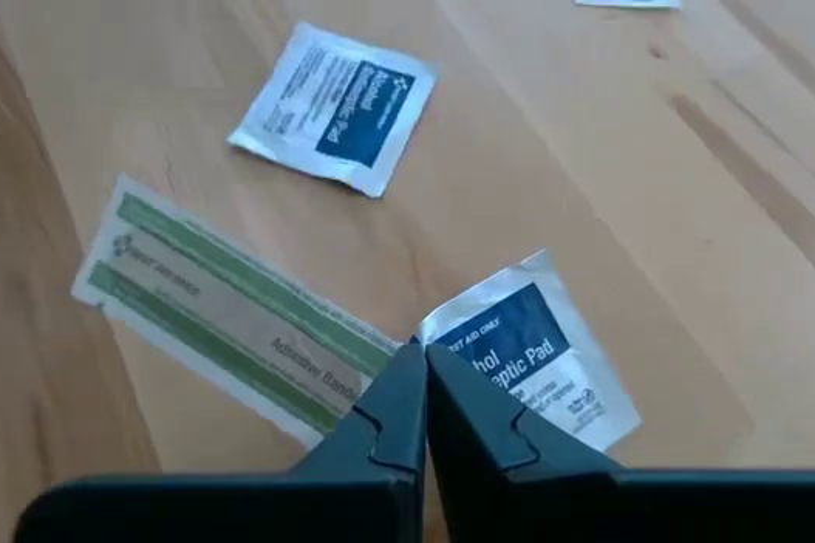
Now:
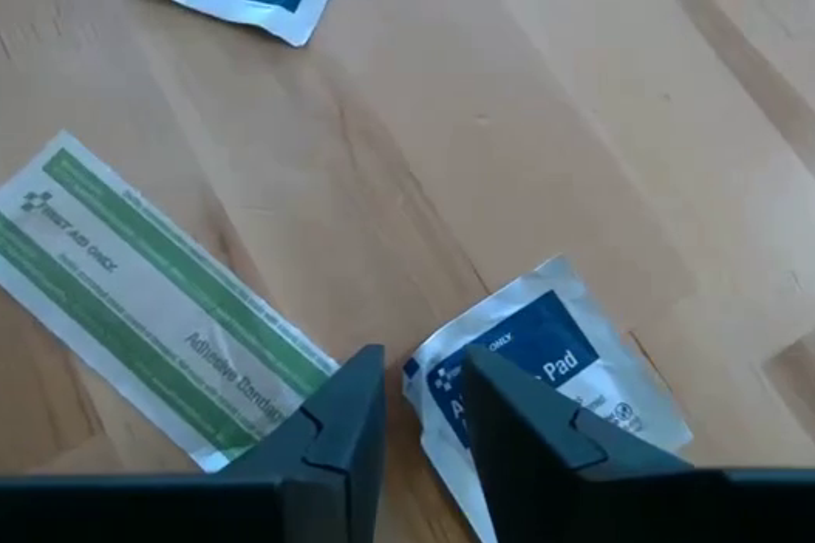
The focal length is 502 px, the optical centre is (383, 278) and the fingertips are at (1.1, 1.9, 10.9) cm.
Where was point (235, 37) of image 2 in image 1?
[321, 191]
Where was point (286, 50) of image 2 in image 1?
[364, 201]
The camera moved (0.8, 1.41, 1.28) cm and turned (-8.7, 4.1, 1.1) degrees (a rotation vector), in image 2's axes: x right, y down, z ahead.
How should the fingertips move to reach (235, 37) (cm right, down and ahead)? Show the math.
Same point in image 1: (321, 191)
Lens distortion: small
Without the rotation = (321, 191) rotated by (8.7, -4.1, -1.1) degrees = (278, 110)
Parallax in y = 110 − 37 = 73 px
Pixels from centre = 110 − 278 = -168 px
Depth = (focal length × move down − pixels from centre × move ahead) / parallax = (502 × 1.41 − (-168) × 1.28) / 73 = (707.82 − (-215.04)) / 73 = 922.86 / 73 = 12.6 cm
Right of the camera = (x − centre x) × depth / focal length = (235 − 383) × 12.6 / 502 = -3.7 cm
Down from the camera = (y − centre y) × depth / focal length = (37 − 278) × 12.6 / 502 = -6.0 cm
Offset = (right, down, depth) − fingertips = (-3.7, -6.0, 12.6) − (1.1, 1.9, 10.9) = (-4.8, -7.9, 1.7) cm
Between the fingers? no
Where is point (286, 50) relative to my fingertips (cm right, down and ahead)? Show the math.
Same point in image 1: (364, 201)
Lens distortion: small
Without the rotation = (364, 201) rotated by (8.7, -4.1, -1.1) degrees = (324, 121)
Parallax in y = 121 − 50 = 71 px
Pixels from centre = 121 − 278 = -157 px
Depth = (focal length × move down − pixels from centre × move ahead) / parallax = (502 × 1.41 − (-157) × 1.28) / 71 = (707.82 − (-200.96)) / 71 = 908.78 / 71 = 12.8 cm
Right of the camera = (x − centre x) × depth / focal length = (286 − 383) × 12.8 / 502 = -2.5 cm
Down from the camera = (y − centre y) × depth / focal length = (50 − 278) × 12.8 / 502 = -5.8 cm
Offset = (right, down, depth) − fingertips = (-2.5, -5.8, 12.8) − (1.1, 1.9, 10.9) = (-3.6, -7.7, 1.9) cm
Between the fingers? no
